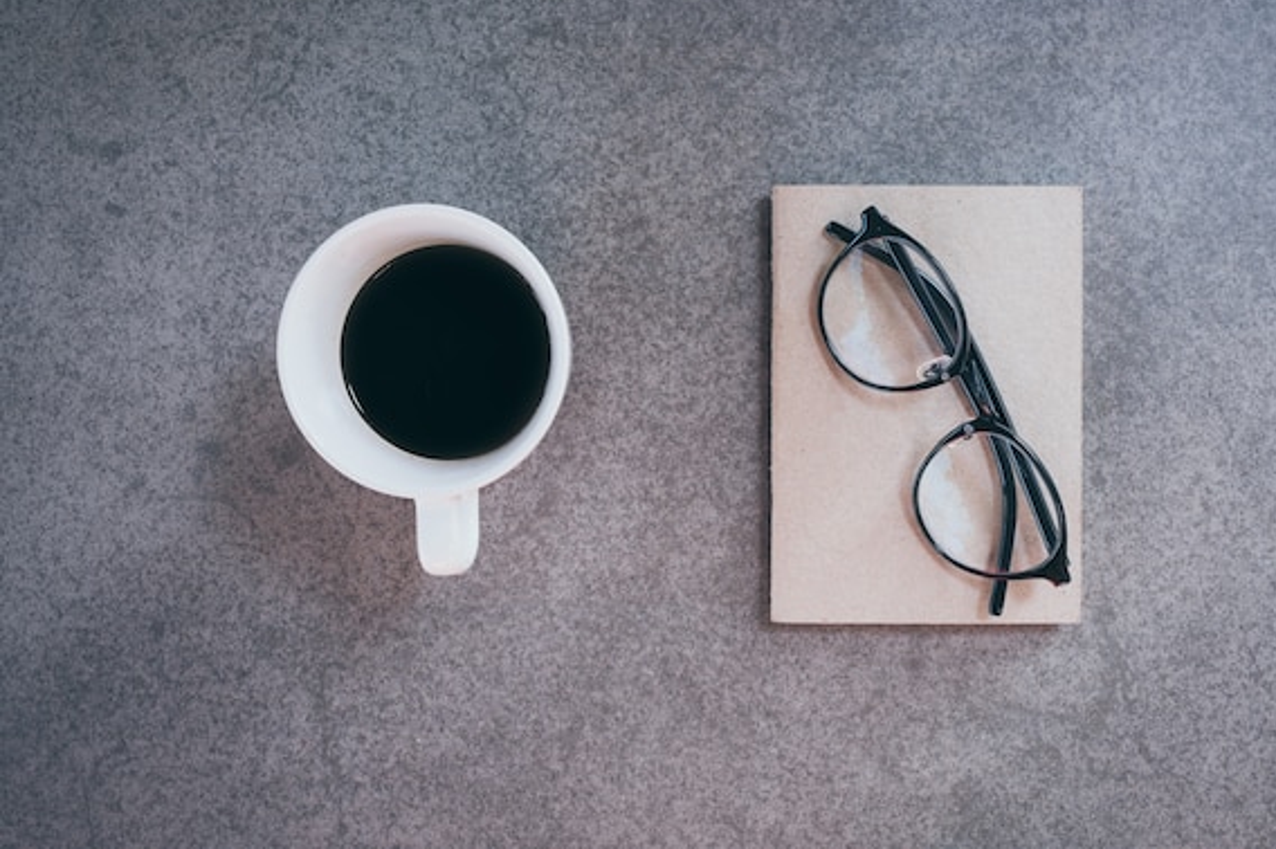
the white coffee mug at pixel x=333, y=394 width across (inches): 3
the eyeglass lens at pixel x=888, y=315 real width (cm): 5
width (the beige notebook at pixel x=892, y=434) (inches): 4
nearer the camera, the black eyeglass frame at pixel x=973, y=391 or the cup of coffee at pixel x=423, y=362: cup of coffee
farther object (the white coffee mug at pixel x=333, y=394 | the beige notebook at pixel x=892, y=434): beige notebook
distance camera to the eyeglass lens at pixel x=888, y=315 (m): 0.44
